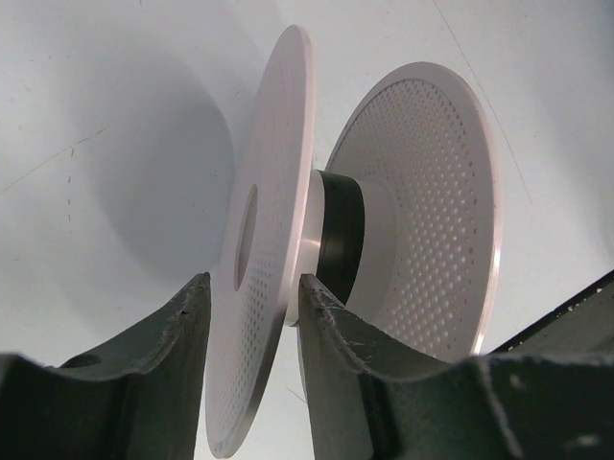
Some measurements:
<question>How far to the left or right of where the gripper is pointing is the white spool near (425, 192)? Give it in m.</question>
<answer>Right 0.065 m.</answer>
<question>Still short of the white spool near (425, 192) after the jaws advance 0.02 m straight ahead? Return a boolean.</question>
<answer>True</answer>
